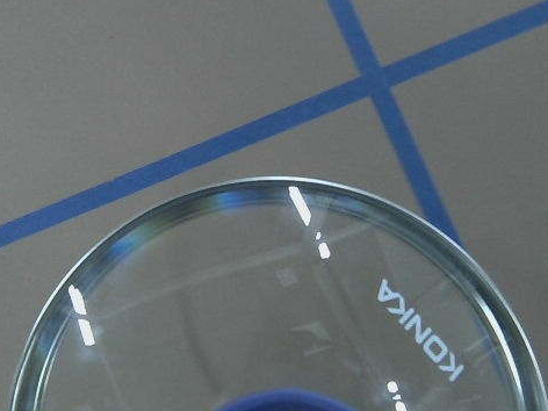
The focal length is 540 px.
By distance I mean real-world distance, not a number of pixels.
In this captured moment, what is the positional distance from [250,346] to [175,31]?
157 millimetres

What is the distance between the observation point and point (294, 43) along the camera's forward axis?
0.27m

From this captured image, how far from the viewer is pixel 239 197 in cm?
21.0

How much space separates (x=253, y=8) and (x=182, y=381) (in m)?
0.18

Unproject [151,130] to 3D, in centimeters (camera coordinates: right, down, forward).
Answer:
(-6.1, -3.7, 26.4)

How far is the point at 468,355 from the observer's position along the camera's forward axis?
20.6 cm

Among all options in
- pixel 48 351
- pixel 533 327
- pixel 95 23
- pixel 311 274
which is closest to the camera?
pixel 48 351

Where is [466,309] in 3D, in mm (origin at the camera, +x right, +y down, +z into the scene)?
(72, 39, 206)

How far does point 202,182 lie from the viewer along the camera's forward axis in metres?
0.26

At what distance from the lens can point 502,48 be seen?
262mm

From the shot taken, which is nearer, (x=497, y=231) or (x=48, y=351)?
(x=48, y=351)

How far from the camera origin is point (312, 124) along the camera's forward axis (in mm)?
262

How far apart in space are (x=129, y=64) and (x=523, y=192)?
0.648ft

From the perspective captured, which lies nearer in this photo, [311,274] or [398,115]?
[311,274]

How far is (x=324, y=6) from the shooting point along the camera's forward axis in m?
0.27

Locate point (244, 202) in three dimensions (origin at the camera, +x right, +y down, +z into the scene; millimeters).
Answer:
(-12, -1, 215)

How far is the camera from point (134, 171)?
0.26 m

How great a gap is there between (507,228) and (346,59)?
109 mm

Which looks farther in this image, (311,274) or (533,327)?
(533,327)

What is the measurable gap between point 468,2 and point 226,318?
0.19m

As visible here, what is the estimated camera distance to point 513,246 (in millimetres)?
254

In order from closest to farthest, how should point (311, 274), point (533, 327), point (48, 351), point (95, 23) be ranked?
point (48, 351), point (311, 274), point (533, 327), point (95, 23)

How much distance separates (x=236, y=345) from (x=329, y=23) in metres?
0.16
